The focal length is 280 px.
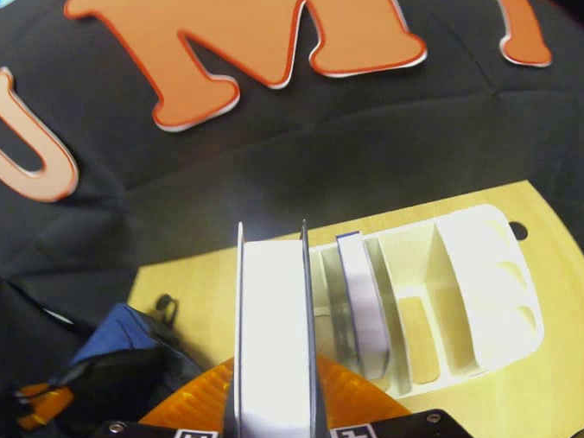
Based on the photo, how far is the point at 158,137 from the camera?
365mm

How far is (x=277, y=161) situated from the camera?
44.6 cm

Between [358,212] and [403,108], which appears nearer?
[403,108]

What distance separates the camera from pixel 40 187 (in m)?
0.39

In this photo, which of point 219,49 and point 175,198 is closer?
point 219,49

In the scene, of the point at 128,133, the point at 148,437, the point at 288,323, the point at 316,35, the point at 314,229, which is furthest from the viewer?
the point at 314,229

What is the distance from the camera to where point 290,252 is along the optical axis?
15.5 centimetres

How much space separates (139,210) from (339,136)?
416 millimetres

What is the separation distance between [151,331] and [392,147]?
0.58 m

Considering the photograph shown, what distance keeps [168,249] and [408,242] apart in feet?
1.83

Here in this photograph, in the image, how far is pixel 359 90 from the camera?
335 mm

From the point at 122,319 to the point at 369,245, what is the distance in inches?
20.66

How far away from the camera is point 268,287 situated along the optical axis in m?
0.14

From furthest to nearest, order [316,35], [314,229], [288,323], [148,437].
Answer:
[314,229]
[316,35]
[288,323]
[148,437]

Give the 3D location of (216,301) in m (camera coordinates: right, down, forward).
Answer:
(-0.170, 0.213, 0.586)

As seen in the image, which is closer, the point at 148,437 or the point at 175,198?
the point at 148,437

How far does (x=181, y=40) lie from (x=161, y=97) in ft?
0.32

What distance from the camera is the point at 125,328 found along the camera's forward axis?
46.2 cm

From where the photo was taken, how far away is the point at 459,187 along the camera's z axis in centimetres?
54.7

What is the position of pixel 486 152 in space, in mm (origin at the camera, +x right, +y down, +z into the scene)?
(398, -161, 444)

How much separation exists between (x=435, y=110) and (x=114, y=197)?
1.969ft

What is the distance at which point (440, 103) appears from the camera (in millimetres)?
352

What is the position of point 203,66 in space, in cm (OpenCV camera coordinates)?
(-10.1, -21.5, 27.7)
